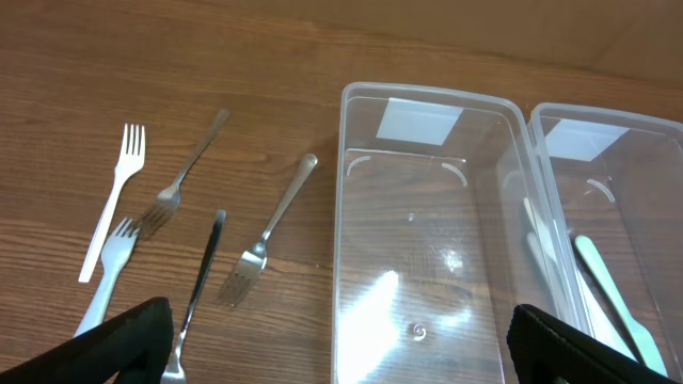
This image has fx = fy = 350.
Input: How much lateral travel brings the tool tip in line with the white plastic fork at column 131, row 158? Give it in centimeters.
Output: For the fingers to line up with the white plastic fork at column 131, row 158, the hand should shift 23.3 cm left.
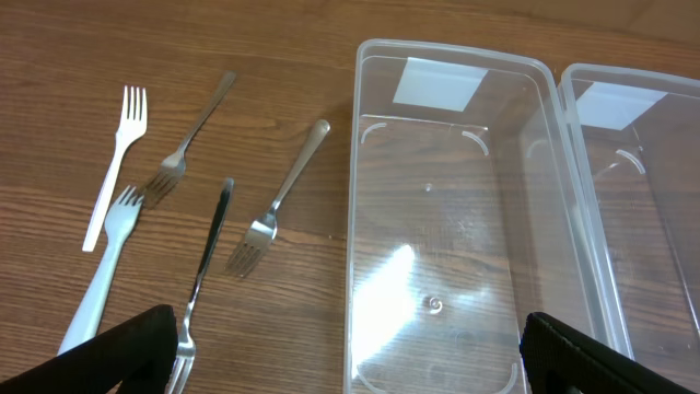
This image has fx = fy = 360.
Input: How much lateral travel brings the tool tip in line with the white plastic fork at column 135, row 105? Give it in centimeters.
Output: For the fingers to line up with the white plastic fork at column 135, row 105, the hand should shift 23.1 cm left.
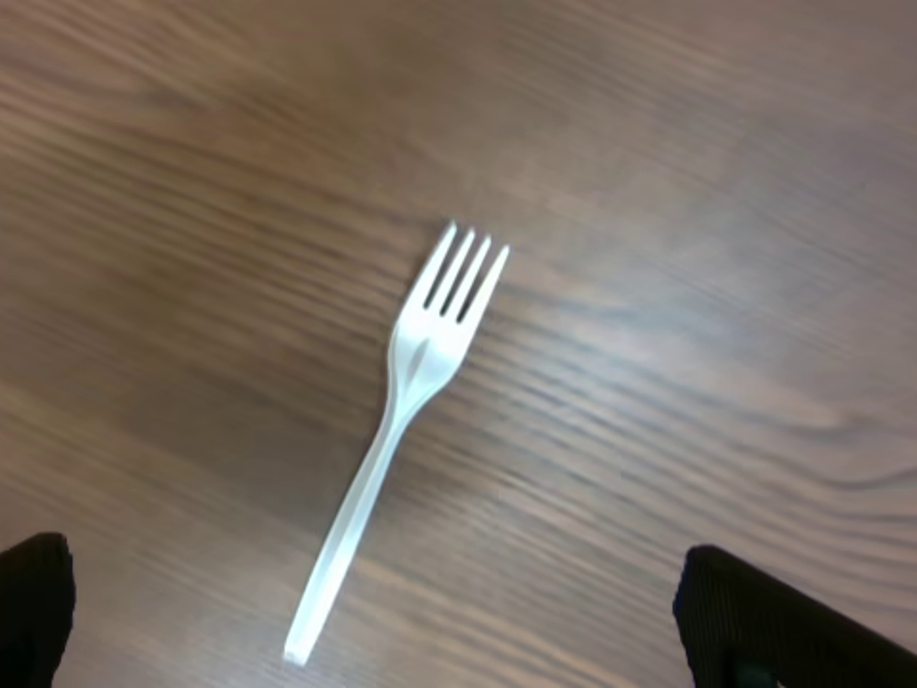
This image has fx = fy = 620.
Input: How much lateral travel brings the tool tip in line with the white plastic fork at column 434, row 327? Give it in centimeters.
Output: For the fingers to line up with the white plastic fork at column 434, row 327, the hand should shift 2.0 cm right.
